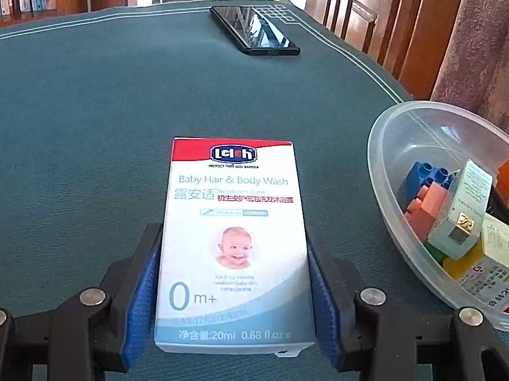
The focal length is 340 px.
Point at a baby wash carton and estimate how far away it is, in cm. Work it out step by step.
Position in the image: (235, 245)
Edge pixels: (162, 243), (306, 249)
Apparent size = √((306 - 162)² + (249 - 243)²) = 144 px
Real size ≈ 4.5 cm
Depth = focal length · real size / apparent size = 340 · 4.5 / 144 = 10.6 cm
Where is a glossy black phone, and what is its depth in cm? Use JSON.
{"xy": [254, 31], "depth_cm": 44.0}
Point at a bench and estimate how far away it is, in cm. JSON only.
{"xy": [11, 162], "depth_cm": 23.5}
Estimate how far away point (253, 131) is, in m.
0.29
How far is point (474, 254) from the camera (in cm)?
15.2
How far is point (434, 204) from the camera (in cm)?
19.3
